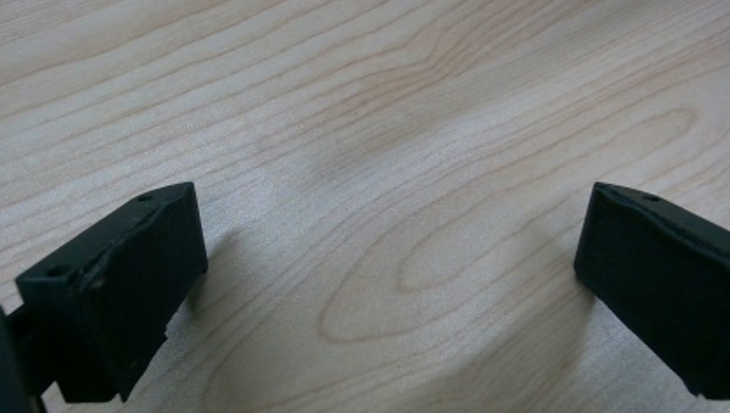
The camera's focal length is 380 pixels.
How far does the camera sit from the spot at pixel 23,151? 4.2in, roughly.
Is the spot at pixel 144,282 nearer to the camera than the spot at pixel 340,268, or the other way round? The spot at pixel 144,282 is in front.
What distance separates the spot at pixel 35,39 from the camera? Approximately 4.8in.
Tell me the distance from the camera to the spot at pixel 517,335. 3.6in or so.
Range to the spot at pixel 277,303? Close to 3.7in.
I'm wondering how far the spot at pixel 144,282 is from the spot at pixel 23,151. Roughly 3.2in in a straight line.
